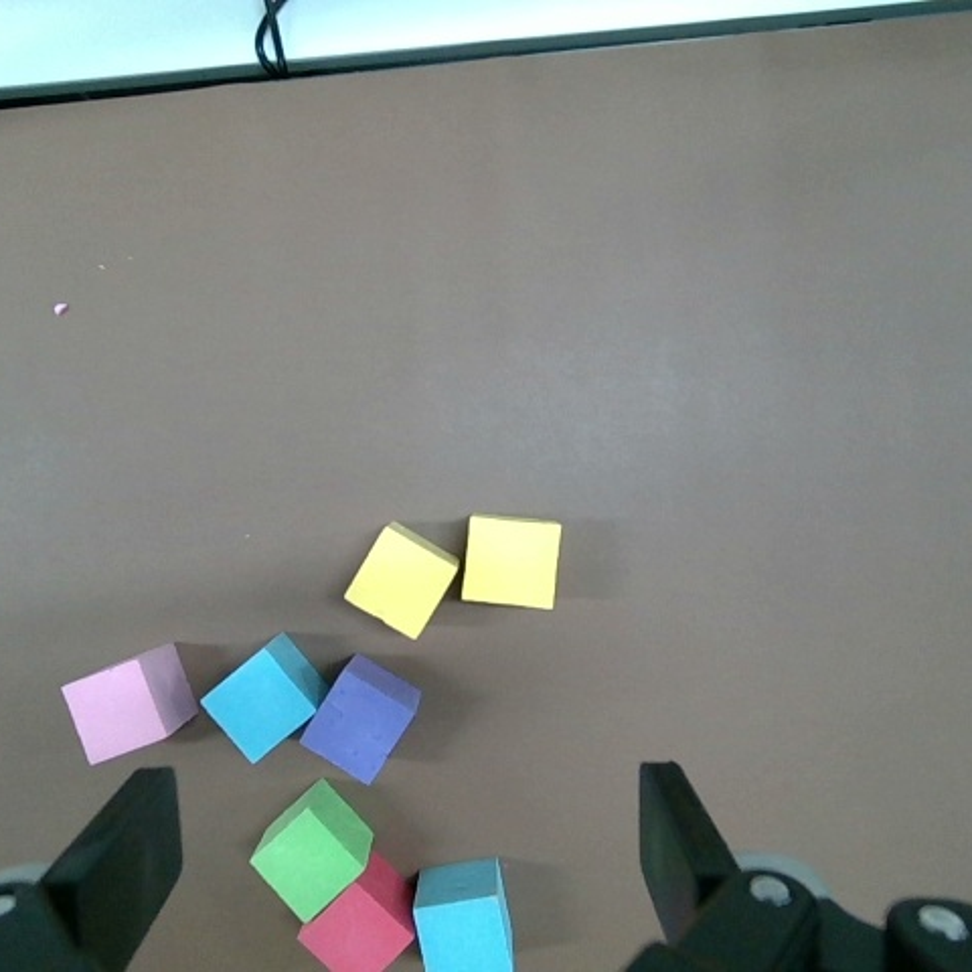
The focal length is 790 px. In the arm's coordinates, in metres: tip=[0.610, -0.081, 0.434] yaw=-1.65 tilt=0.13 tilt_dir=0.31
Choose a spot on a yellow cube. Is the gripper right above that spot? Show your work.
Yellow cube: pixel (406, 576)
Spot straight below the gripper: (469, 576)
Gap right in the image ≈ -0.043 m
Gap up in the image ≈ 0.002 m
Image right, in the arm's axes = (cos(yaw), sin(yaw)) = (cos(-1.65), sin(-1.65)) = (-0.079, -0.997)
Image up, in the arm's axes = (-sin(yaw), cos(yaw)) = (0.997, -0.079)
Move = gap right × image right + gap up × image up = -0.043 × (-0.079, -0.997) + 0.002 × (0.997, -0.079) = (0.005, 0.043) m
Goal = tip + move = (0.610, -0.081) + (0.005, 0.043) = (0.615, -0.038) m
Length of the move = √(0.005² + 0.043²) = 0.043 m
Lined up (within 0.02 m)? 0.043 ≥ 0.02, so no
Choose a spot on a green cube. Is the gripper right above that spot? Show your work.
Green cube: pixel (310, 855)
Spot straight below the gripper: (469, 576)
Gap right in the image ≈ -0.115 m
Gap up in the image ≈ -0.196 m
Image right, in the arm's axes = (cos(yaw), sin(yaw)) = (cos(-1.65), sin(-1.65)) = (-0.079, -0.997)
Image up, in the arm's axes = (-sin(yaw), cos(yaw)) = (0.997, -0.079)
Move = gap right × image right + gap up × image up = -0.115 × (-0.079, -0.997) + (-0.196) × (0.997, -0.079) = (-0.186, 0.130) m
Goal = tip + move = (0.610, -0.081) + (-0.186, 0.130) = (0.424, 0.049) m
Length of the move = √((-0.186)² + 0.130²) = 0.227 m
Lined up (within 0.02 m)? 0.227 ≥ 0.02, so no
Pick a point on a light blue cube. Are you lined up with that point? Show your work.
Light blue cube: pixel (276, 693)
Spot straight below the gripper: (469, 576)
Gap right in the image ≈ -0.136 m
Gap up in the image ≈ -0.080 m
Image right, in the arm's axes = (cos(yaw), sin(yaw)) = (cos(-1.65), sin(-1.65)) = (-0.079, -0.997)
Image up, in the arm's axes = (-sin(yaw), cos(yaw)) = (0.997, -0.079)
Move = gap right × image right + gap up × image up = -0.136 × (-0.079, -0.997) + (-0.080) × (0.997, -0.079) = (-0.069, 0.142) m
Goal = tip + move = (0.610, -0.081) + (-0.069, 0.142) = (0.541, 0.061) m
Length of the move = √((-0.069)² + 0.142²) = 0.158 m
Lined up (within 0.02 m)? 0.158 ≥ 0.02, so no
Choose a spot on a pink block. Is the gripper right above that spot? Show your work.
Pink block: pixel (130, 703)
Spot straight below the gripper: (469, 576)
Gap right in the image ≈ -0.237 m
Gap up in the image ≈ -0.085 m
Image right, in the arm's axes = (cos(yaw), sin(yaw)) = (cos(-1.65), sin(-1.65)) = (-0.079, -0.997)
Image up, in the arm's axes = (-sin(yaw), cos(yaw)) = (0.997, -0.079)
Move = gap right × image right + gap up × image up = -0.237 × (-0.079, -0.997) + (-0.085) × (0.997, -0.079) = (-0.066, 0.243) m
Goal = tip + move = (0.610, -0.081) + (-0.066, 0.243) = (0.544, 0.162) m
Length of the move = √((-0.066)² + 0.243²) = 0.252 m
Lined up (within 0.02 m)? 0.252 ≥ 0.02, so no
